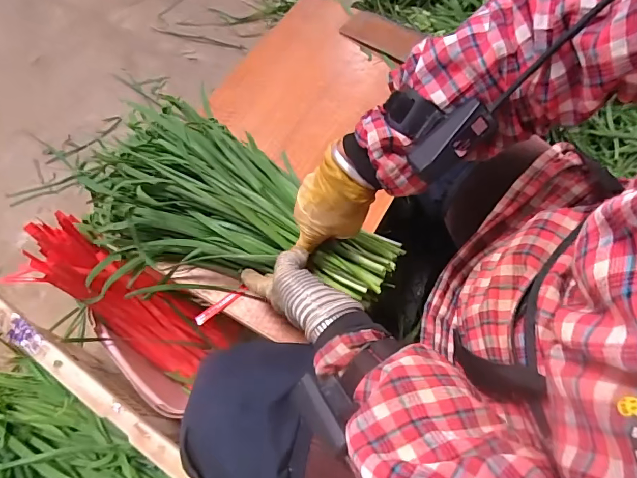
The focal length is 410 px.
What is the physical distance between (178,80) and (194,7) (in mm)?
271

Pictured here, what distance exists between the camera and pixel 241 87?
27.72 inches

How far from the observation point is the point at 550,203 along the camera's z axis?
0.441 metres

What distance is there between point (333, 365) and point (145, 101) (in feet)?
3.252

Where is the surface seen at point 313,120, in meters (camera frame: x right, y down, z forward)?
(-0.008, -0.197, 0.675)

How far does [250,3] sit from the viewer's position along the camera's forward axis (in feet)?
4.092

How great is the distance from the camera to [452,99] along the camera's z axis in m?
0.330

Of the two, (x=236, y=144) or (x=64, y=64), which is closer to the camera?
(x=236, y=144)

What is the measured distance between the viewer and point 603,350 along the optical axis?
0.599 feet

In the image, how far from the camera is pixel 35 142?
1.017 meters

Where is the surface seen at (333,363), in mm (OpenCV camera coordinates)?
(12, 103, 337)

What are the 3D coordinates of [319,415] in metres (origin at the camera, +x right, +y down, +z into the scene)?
(0.001, 0.147, 0.339)

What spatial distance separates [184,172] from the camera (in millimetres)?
526

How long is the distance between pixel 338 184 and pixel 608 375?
260mm

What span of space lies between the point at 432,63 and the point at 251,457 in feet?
1.175

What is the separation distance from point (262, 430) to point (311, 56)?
0.620 meters

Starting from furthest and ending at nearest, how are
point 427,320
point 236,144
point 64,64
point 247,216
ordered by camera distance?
point 64,64 → point 236,144 → point 247,216 → point 427,320

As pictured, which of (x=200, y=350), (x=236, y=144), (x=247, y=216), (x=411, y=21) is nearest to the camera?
(x=247, y=216)

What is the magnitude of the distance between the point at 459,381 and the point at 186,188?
0.374 metres

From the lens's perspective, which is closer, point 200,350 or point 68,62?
point 200,350

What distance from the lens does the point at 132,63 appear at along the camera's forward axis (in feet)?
3.768

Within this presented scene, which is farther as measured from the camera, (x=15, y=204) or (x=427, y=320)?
(x=15, y=204)

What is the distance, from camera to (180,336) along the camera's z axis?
737 millimetres
